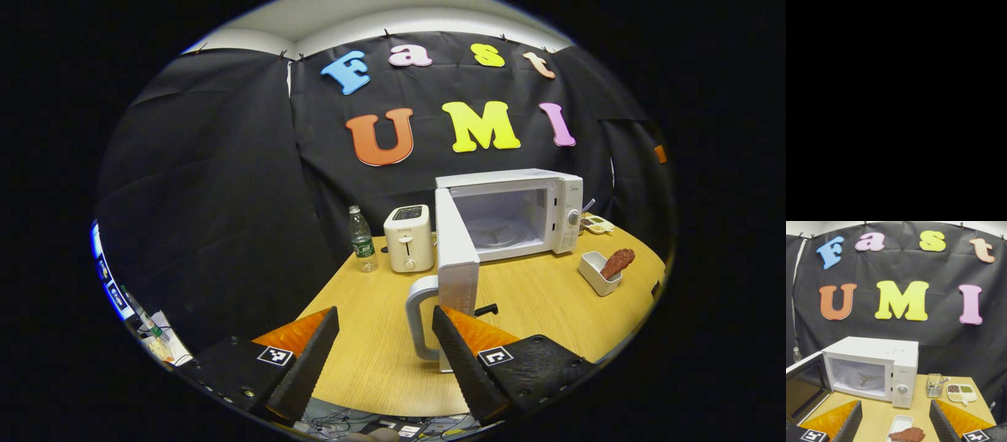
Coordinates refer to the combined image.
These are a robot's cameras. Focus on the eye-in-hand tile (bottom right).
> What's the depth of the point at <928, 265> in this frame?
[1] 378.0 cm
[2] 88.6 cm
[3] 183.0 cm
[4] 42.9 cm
2
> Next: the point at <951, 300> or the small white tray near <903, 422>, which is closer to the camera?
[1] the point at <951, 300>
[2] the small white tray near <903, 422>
2
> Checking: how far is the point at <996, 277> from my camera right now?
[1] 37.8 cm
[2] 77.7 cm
2
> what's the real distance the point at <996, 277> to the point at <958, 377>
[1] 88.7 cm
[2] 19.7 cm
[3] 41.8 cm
1
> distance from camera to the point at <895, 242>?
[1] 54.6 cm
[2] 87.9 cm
2
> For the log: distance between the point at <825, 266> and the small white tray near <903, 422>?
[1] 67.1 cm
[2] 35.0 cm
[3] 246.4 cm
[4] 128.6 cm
4
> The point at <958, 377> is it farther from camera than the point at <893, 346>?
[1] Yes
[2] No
1
